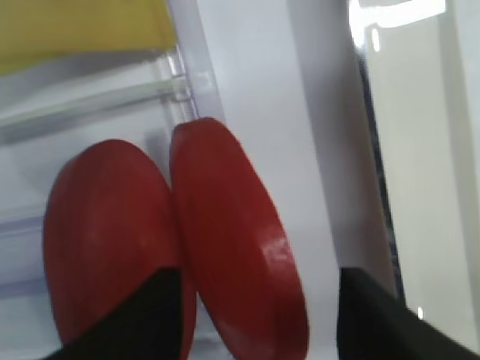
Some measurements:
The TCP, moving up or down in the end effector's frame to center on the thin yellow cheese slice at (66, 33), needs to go 6.7 cm up.
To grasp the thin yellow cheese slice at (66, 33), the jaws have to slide left.
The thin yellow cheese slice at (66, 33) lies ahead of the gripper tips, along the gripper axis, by 3.1 cm.
